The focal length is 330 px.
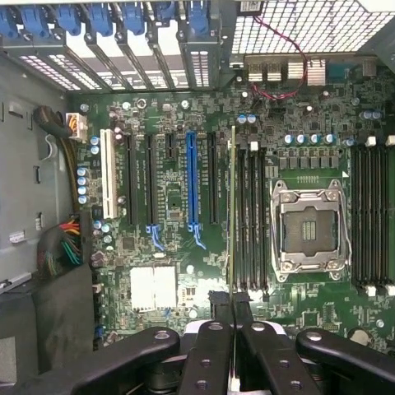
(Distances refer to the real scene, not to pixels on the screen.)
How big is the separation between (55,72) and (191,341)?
0.816 ft

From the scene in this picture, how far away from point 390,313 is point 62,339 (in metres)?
0.311

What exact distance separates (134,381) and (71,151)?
0.272 metres

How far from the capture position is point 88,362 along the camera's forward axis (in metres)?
0.085

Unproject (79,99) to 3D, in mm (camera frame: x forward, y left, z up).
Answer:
(328, 117, 97)

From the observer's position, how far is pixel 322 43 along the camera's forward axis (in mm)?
260

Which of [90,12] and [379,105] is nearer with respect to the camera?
[90,12]

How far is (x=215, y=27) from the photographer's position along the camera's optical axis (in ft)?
0.688

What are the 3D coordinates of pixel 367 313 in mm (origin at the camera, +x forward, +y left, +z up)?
(322, -176, -121)

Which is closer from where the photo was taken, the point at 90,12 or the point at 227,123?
the point at 90,12

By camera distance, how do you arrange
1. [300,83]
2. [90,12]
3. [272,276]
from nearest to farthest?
[90,12]
[300,83]
[272,276]

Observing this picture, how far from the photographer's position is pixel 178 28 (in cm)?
21.4

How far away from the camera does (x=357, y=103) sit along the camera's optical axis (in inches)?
12.41

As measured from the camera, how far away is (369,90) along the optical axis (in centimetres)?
31.5

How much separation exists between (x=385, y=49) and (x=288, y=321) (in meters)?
0.265

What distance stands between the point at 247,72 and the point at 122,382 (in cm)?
28.9

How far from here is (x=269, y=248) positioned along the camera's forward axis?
0.324 m

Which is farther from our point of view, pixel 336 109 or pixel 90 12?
pixel 336 109

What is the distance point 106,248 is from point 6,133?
143 millimetres

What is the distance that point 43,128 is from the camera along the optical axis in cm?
27.1

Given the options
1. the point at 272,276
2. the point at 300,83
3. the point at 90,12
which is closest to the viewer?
the point at 90,12

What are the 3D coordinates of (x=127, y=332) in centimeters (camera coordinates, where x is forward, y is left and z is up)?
(33.5, 7.1, -13.8)

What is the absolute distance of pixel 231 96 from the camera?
32.2cm
